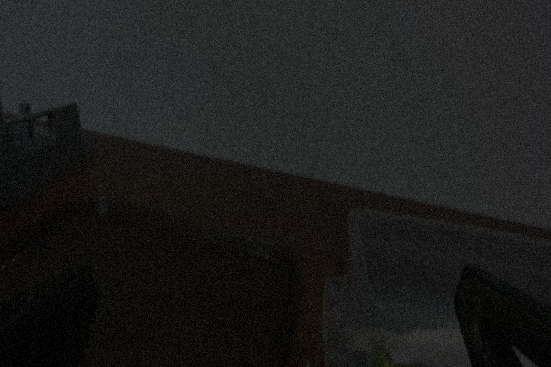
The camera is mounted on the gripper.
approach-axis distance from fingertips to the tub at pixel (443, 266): 22 cm
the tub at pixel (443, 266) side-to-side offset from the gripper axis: right: 17 cm
